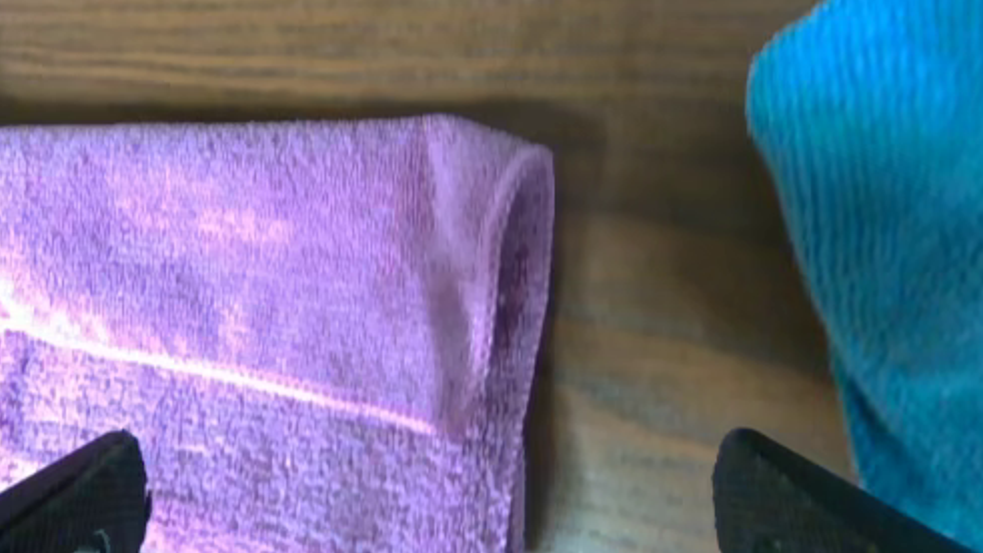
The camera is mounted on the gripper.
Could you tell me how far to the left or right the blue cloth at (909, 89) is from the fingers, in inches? right: 2.9
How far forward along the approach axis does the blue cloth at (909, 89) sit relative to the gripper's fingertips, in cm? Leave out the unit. 2.8
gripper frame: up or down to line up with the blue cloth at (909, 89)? up
